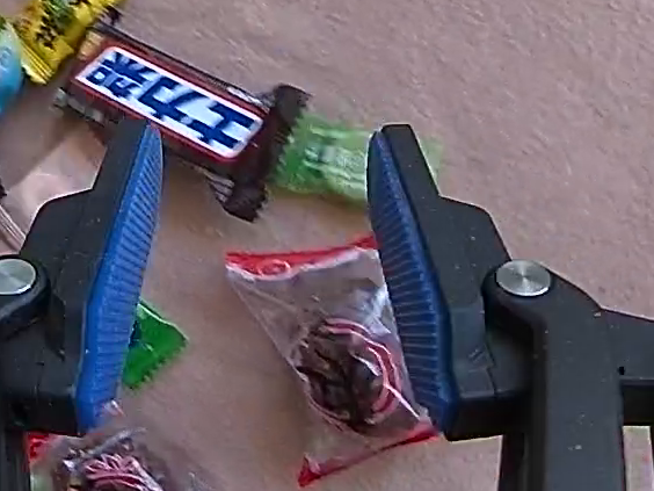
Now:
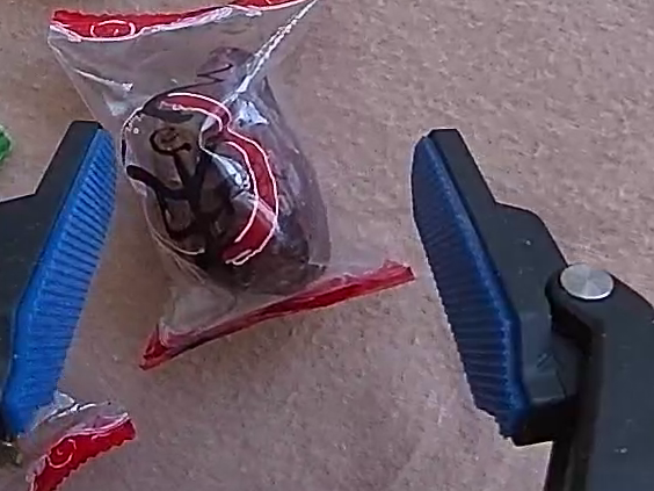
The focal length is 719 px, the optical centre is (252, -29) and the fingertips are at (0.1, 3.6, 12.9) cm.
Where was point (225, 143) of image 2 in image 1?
[366, 350]
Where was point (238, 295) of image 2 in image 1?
[370, 440]
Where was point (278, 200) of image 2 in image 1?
[399, 381]
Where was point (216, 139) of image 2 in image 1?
[360, 349]
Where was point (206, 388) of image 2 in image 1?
out of view
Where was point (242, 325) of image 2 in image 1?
[368, 456]
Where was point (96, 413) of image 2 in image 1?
out of view
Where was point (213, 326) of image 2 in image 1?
[348, 458]
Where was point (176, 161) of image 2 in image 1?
[334, 363]
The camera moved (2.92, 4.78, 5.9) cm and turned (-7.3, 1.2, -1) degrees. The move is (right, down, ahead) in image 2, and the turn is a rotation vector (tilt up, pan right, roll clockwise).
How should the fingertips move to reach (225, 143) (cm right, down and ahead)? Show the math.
Same point in image 1: (366, 350)
Lens distortion: too large to triangulate
Depth by eye ≈ 11.9 cm
Right of the camera = (x - centre x) * depth / focal length = (225 - 252) * 11.9 / 719 = -0.4 cm
Down from the camera = (y - centre y) * depth / focal length = (143 - (-29)) * 11.9 / 719 = 2.8 cm
Offset = (right, down, depth) - fingertips = (-0.4, 2.8, 11.9) - (0.1, 3.6, 12.9) = (-0.5, -0.8, -1.0) cm
Between the fingers? yes
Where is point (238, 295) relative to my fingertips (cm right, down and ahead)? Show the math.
Same point in image 1: (370, 440)
Lens distortion: too large to triangulate
Depth by eye ≈ 12.1 cm
Right of the camera ≈ -0.3 cm
Down from the camera ≈ 5.9 cm
Offset = (right, down, depth) - fingertips = (-0.3, 5.9, 12.1) - (0.1, 3.6, 12.9) = (-0.4, 2.3, -0.8) cm
Between the fingers? no
